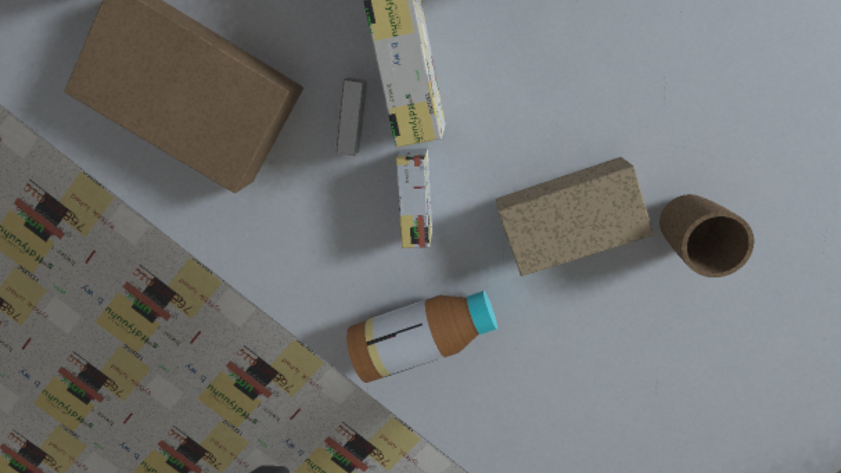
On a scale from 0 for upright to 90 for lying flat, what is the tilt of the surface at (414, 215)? around 90 degrees
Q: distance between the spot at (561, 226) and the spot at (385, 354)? around 15.5 centimetres
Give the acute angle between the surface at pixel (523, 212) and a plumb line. around 89 degrees
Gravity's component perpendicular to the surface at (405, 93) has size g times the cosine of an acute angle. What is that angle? around 0 degrees
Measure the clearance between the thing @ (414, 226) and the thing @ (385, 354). around 4.5 centimetres
